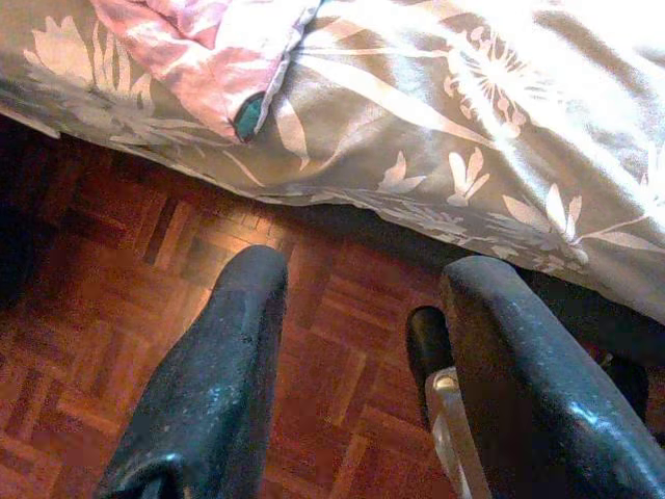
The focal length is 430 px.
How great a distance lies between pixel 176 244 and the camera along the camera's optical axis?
737 mm

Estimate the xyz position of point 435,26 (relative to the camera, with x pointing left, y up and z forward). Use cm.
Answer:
(-6.3, 14.3, 26.4)

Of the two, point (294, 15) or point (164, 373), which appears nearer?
point (164, 373)

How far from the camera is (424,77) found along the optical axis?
26.6cm

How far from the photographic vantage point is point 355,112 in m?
0.281

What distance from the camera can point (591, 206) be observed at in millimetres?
264

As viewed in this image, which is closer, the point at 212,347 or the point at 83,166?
the point at 212,347

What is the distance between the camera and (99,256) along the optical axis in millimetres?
758

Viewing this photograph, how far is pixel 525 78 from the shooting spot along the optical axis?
25.7cm

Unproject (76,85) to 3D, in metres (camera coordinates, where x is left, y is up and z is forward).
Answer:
(0.216, 0.137, 0.341)

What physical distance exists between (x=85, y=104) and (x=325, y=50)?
0.237 meters

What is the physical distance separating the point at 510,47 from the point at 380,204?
0.478 feet

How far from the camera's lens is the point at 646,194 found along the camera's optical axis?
0.253 metres

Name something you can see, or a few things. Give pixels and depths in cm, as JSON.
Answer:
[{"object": "wooden floor", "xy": [125, 312], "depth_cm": 74.2}]

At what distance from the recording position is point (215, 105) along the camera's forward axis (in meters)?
0.285

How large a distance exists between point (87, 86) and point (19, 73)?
79mm

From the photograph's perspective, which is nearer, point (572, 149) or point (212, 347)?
point (212, 347)

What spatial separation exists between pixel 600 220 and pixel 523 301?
237 mm
